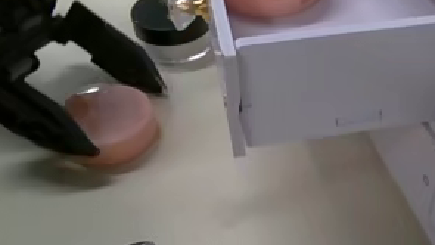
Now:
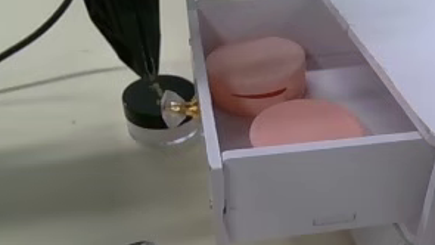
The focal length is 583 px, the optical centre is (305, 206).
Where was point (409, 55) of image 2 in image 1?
out of view
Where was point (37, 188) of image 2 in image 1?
hidden
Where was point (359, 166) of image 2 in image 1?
[386, 52]
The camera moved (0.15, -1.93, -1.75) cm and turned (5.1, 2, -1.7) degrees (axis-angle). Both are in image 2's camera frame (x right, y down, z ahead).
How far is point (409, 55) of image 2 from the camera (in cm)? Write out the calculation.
Match in image 1: out of view, so can't triangulate
Depth ≈ 26.6 cm
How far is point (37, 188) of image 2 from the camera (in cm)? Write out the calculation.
Match in image 1: hidden, so can't triangulate
Depth ≈ 36.3 cm
